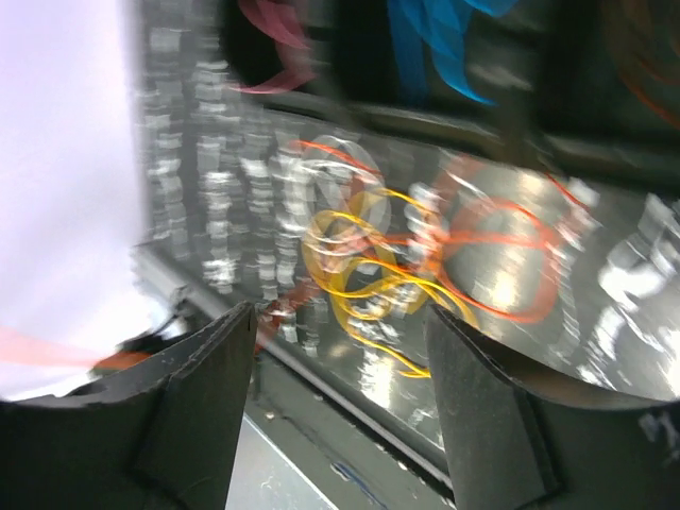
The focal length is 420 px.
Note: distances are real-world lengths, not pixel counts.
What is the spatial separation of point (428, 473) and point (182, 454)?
1.046 feet

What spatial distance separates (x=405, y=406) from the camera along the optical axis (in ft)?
1.150

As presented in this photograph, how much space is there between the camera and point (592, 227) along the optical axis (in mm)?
222

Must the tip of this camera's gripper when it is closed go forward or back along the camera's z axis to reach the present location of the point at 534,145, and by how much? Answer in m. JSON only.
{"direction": "forward", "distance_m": 0.038}

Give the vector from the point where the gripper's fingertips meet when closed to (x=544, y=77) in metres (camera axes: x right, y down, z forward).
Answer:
(0.086, -0.096, 0.023)

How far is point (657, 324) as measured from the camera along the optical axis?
0.688 ft

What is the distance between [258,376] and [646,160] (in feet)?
1.505

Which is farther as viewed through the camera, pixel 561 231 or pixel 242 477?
pixel 242 477

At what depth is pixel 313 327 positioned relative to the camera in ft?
1.375

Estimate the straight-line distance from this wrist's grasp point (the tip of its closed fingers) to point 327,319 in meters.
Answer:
0.254

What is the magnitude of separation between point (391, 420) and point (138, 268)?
0.595 metres

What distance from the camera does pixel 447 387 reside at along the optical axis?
0.120m

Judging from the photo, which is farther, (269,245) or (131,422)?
(269,245)

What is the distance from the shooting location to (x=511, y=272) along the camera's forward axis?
0.259 m

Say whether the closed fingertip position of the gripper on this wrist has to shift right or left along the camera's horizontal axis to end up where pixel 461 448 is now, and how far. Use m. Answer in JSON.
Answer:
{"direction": "right", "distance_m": 0.032}

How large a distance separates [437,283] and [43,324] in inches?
27.79

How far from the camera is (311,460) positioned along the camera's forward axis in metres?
0.468

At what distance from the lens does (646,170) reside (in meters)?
0.166

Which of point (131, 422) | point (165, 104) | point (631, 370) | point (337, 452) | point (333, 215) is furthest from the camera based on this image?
point (165, 104)

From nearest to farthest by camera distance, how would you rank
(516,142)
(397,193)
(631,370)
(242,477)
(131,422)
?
(131,422), (516,142), (631,370), (397,193), (242,477)

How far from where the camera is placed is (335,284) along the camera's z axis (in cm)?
38.1

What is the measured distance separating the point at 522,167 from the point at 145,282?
0.720 m

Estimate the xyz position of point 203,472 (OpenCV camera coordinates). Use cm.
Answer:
(-3.2, 4.9, 9.5)

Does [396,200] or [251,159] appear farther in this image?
[251,159]

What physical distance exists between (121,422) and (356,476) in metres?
0.407

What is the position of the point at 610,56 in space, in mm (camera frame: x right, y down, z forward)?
(127, -96, 196)

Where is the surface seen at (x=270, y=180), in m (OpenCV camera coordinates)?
(-0.074, -0.080, 0.419)
